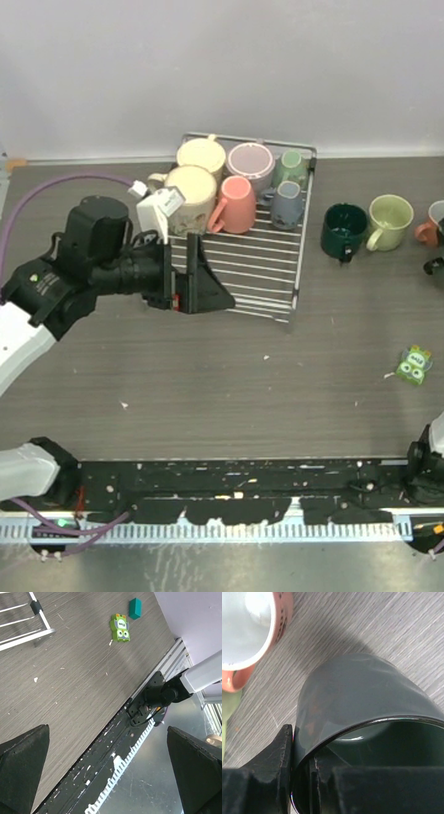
The dark grey mug at column 366, row 683 or pixel column 443, row 812, farther from camera?
=> dark grey mug at column 366, row 683
Pixel column 267, row 694 or pixel column 236, row 753, farther from camera?
=> pixel column 236, row 753
Pixel column 268, row 608 or pixel column 359, row 694, farther from camera?
=> pixel column 268, row 608
